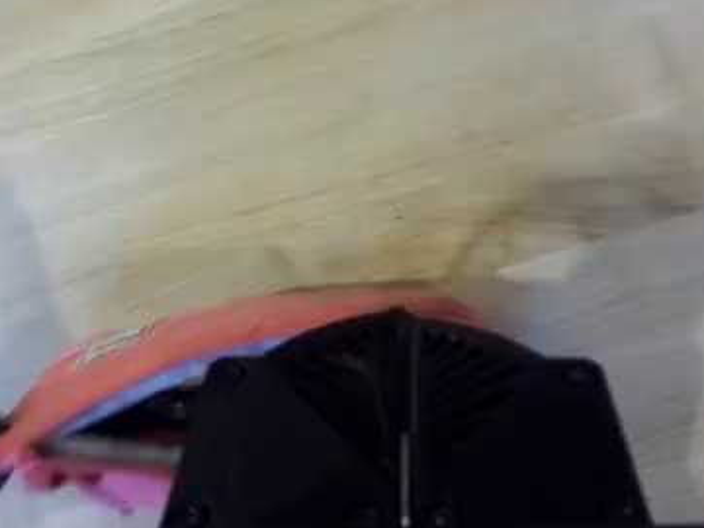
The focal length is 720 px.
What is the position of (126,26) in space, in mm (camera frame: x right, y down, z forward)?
(-121, -128, 394)

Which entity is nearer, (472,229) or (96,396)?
(96,396)

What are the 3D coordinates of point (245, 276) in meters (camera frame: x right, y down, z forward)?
(-0.054, 0.006, 0.367)

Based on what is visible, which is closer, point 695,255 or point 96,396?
point 96,396

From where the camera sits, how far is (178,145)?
1.251 ft

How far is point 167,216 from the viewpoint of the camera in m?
0.380

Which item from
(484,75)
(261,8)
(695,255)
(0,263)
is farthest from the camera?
(0,263)

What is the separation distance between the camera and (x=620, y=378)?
12.50 inches

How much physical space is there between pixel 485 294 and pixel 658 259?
8.0cm

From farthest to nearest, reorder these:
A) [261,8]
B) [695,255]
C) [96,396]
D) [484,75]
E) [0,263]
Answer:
[0,263] > [261,8] > [484,75] > [695,255] > [96,396]

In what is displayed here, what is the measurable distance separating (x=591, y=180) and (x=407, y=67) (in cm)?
10.5

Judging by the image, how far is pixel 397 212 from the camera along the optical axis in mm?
349

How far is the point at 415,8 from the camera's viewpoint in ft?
1.159

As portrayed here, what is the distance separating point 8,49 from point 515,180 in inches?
11.44

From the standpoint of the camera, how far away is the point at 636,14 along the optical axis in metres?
0.326

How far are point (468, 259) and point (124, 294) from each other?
18.1 cm

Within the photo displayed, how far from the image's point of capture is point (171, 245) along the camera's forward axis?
0.379m

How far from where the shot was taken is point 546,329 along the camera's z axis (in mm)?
327

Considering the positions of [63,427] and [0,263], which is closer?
[63,427]

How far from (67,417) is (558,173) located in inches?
9.25

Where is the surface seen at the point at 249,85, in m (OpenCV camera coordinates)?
(-0.052, -0.092, 0.373)

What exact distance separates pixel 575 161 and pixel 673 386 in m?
0.112

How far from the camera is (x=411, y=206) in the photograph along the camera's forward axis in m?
0.348
